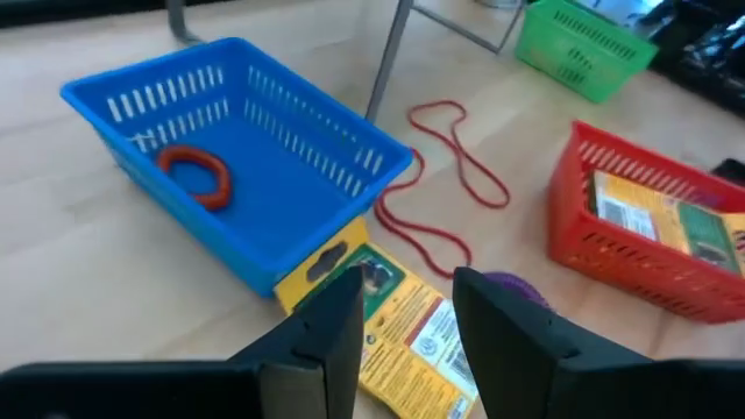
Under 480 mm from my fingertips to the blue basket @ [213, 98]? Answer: Yes
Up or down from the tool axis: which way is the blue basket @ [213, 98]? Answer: Up
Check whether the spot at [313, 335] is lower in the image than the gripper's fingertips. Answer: Yes
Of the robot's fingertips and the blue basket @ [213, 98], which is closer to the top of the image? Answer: The blue basket @ [213, 98]
